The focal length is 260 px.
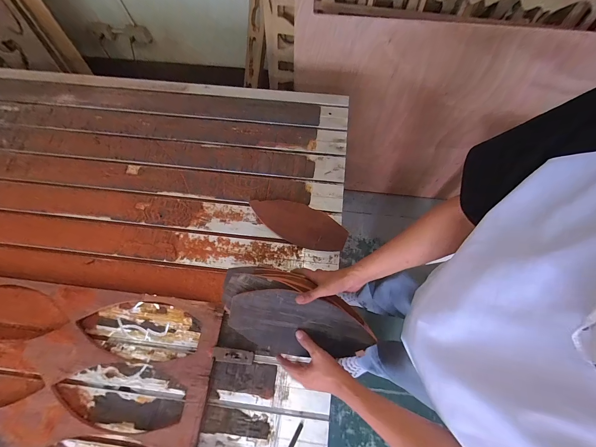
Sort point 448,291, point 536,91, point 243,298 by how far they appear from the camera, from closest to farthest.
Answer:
point 448,291 < point 243,298 < point 536,91

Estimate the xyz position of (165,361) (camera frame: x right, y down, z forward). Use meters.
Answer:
(-0.320, 0.335, 0.628)

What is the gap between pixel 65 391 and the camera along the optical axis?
1.978ft

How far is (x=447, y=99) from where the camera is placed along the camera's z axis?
112.2cm

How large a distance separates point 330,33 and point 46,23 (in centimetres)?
156.2

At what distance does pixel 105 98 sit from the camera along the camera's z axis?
2.949ft

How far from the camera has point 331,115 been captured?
88.6 centimetres

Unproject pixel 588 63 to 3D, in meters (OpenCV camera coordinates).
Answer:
(1.063, -0.587, 0.950)

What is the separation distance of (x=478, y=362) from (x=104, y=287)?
81.2 centimetres

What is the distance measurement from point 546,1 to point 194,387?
169.3 cm

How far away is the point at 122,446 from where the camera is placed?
572 mm

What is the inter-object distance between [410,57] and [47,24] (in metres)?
1.86

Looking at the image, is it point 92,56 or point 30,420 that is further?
point 92,56

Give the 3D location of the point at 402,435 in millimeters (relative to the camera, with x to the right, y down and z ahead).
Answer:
(153, 310, 380)

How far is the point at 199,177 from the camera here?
80.1 centimetres

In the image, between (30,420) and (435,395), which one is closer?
(435,395)

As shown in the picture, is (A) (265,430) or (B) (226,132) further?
(B) (226,132)

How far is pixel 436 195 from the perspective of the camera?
1.57 m

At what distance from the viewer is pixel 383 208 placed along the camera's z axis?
1.55 metres

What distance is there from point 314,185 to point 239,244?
0.932 feet

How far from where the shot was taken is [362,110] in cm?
120.3

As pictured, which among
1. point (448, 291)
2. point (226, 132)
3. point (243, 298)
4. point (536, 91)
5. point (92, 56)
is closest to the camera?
point (448, 291)

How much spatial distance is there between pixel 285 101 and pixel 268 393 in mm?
876
